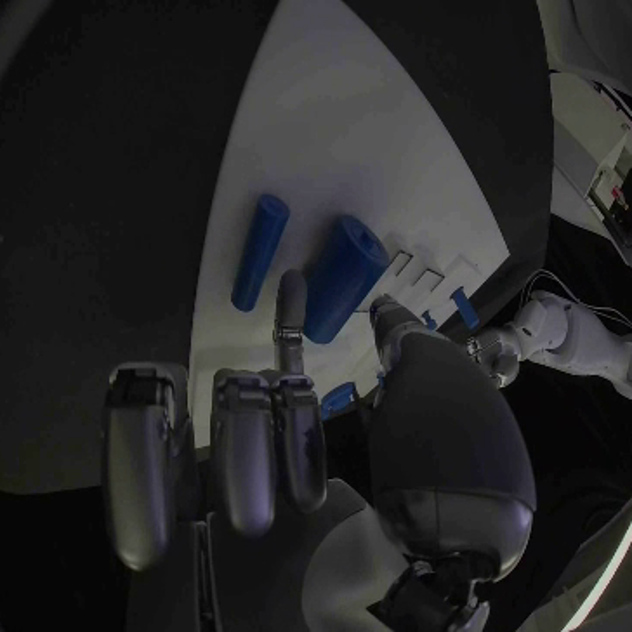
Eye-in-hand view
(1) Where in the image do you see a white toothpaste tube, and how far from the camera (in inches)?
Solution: No white toothpaste tube visible.
(2) What's the depth to the board at [315, 122]? In inches, please. Leave out the unit.
Solution: 3.1
